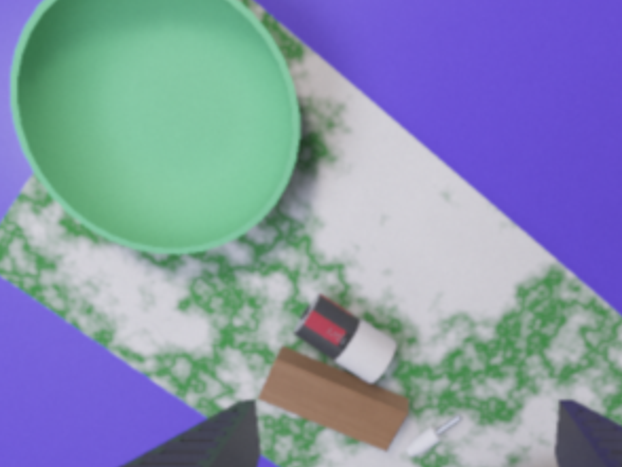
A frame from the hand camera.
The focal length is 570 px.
the spot at (x=426, y=30) or the block at (x=335, y=398) nearer camera:
the spot at (x=426, y=30)
the spot at (x=403, y=85) or the plug at (x=430, y=436) nearer camera:
the spot at (x=403, y=85)
the bowl at (x=155, y=106) depth from viewpoint:
29.7 cm
estimated 3D distance, the plug at (x=430, y=436) to the spot at (x=426, y=30):
22.5 cm
